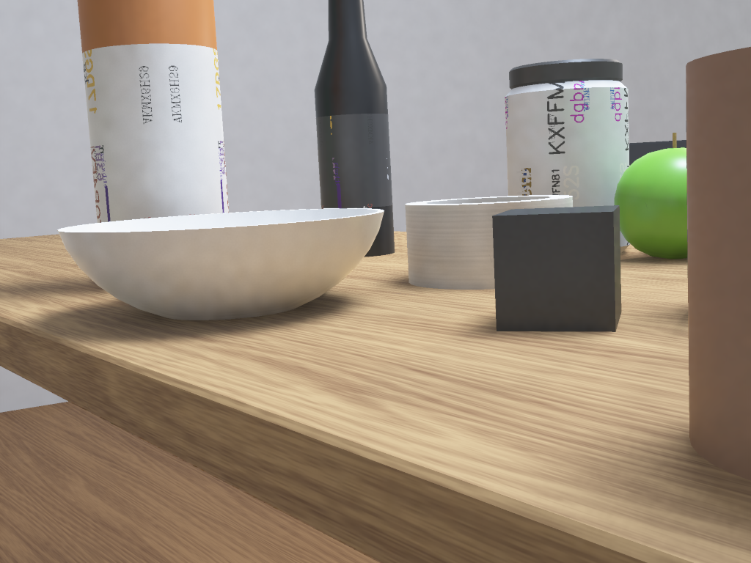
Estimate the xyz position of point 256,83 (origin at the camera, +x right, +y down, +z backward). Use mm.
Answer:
(-491, -814, -3715)

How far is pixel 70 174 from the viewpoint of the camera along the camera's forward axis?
339.0 centimetres

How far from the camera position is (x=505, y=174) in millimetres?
4365

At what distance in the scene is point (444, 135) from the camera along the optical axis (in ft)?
13.708

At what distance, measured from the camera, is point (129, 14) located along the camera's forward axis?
55.8 cm

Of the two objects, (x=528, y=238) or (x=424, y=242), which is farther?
(x=424, y=242)

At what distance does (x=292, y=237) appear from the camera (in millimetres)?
409

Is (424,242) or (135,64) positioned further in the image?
(135,64)

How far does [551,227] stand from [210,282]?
0.155 m

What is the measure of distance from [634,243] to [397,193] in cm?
350.3

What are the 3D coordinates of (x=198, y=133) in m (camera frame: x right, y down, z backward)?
(-0.114, -0.096, -0.582)

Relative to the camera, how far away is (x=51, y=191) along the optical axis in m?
3.362

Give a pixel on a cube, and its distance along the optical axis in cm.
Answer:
(557, 269), 36.6 cm

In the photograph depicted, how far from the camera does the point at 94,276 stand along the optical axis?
17.17 inches

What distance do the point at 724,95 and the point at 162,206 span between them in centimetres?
43.9

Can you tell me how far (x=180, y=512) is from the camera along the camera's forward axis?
224.0 centimetres

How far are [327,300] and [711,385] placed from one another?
12.33 inches

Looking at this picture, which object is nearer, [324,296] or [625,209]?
[324,296]
